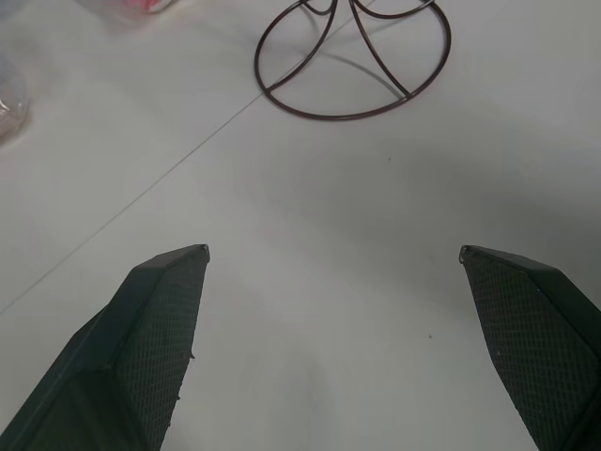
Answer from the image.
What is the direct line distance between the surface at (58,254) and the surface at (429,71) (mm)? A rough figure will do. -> 314 millimetres.
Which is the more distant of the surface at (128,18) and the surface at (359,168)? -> The surface at (128,18).
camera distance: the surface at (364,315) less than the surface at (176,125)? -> Yes.
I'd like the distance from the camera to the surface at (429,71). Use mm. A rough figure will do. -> 268 millimetres.
